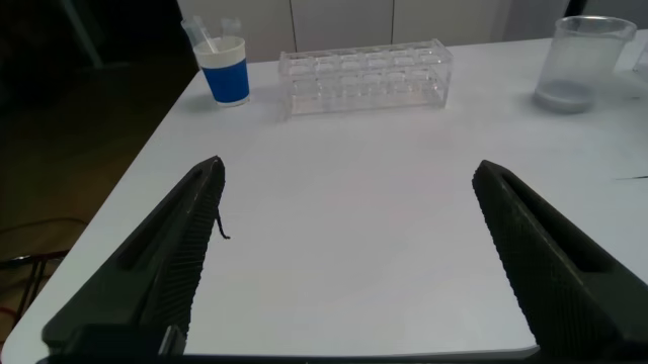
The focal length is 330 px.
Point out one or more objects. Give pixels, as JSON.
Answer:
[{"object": "beaker", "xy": [580, 61]}]

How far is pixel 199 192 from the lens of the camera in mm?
97

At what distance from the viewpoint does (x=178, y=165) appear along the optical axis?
425 mm

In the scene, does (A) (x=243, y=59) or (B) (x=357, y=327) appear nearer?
(B) (x=357, y=327)

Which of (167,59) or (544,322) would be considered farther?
(167,59)

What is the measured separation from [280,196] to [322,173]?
0.059 meters

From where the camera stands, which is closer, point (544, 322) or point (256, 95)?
point (544, 322)

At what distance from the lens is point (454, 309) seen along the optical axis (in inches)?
9.88

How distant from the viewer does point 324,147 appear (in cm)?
42.8

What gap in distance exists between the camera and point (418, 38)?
127.4 centimetres

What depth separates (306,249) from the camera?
0.306m

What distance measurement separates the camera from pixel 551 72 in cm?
43.0

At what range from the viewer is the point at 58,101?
2618 millimetres

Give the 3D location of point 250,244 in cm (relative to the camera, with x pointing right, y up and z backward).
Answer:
(-6.5, -6.1, -31.6)

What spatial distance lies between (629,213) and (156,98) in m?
2.738

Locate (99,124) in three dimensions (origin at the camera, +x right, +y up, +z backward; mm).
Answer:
(-1515, 389, -2252)

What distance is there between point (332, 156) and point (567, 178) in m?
0.259

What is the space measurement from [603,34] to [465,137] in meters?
0.186
